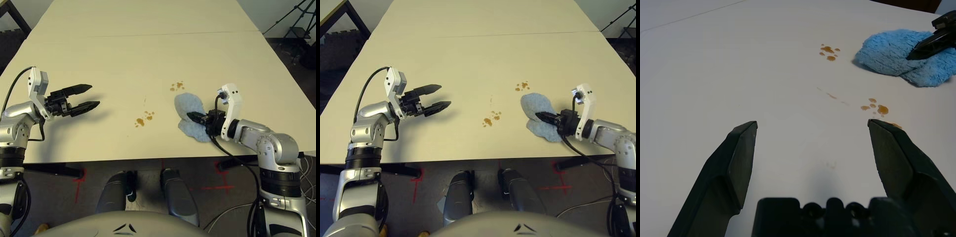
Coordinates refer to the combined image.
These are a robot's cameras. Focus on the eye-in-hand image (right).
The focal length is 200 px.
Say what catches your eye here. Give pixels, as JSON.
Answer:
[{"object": "spots", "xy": [884, 110]}]

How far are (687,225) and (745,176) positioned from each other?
0.040 metres

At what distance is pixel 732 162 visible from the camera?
86mm

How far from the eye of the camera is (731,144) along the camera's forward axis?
3.67 inches

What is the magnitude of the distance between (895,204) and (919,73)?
32.4cm

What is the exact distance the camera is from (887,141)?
102 millimetres

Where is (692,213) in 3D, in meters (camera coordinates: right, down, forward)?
(-0.035, 0.031, 0.065)

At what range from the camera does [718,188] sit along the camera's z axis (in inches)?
3.19

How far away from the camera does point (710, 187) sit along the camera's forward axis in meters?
0.075

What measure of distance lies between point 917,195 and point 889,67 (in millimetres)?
296

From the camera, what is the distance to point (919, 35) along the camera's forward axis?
322 millimetres

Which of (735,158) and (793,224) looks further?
(735,158)

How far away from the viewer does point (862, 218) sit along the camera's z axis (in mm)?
62

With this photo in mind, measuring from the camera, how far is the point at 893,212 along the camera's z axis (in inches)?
2.40

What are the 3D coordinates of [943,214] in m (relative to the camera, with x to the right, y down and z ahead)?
(0.051, 0.033, 0.068)

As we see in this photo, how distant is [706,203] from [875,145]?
91 millimetres
